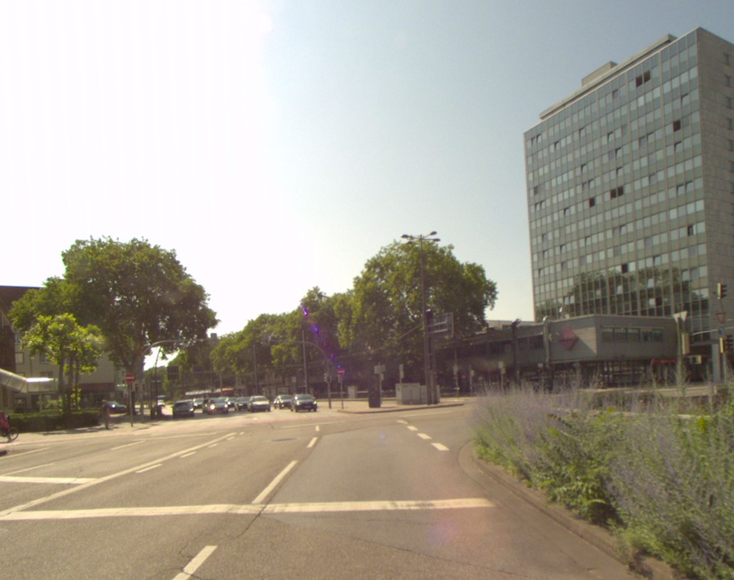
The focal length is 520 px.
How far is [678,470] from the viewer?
366cm

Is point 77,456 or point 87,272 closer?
point 77,456

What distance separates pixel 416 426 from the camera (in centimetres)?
2010

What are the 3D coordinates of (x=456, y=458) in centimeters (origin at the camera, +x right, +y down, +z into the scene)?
(205, 384, 1139)

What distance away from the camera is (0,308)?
5498cm

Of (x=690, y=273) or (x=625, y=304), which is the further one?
(x=625, y=304)

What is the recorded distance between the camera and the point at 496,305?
75.3 m

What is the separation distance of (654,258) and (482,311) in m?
24.3

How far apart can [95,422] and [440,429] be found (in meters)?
27.8

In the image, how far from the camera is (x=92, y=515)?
6.92 meters

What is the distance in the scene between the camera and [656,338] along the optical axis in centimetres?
6676

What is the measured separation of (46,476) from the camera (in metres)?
11.4

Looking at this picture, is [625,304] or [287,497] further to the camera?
[625,304]

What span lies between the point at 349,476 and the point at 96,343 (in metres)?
34.6

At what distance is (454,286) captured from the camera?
78910mm

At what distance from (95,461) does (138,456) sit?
1170 mm

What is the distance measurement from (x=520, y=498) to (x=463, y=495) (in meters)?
0.94

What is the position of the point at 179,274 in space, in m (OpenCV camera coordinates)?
(-20.04, -1.39, 56.45)

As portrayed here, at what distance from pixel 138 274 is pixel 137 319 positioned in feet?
14.5

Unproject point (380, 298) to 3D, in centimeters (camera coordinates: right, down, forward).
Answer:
(180, 151, 7170)

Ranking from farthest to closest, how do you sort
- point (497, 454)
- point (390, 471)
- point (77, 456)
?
point (77, 456) → point (390, 471) → point (497, 454)

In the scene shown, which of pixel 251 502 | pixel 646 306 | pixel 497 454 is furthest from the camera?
pixel 646 306

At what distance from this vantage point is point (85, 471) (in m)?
11.7
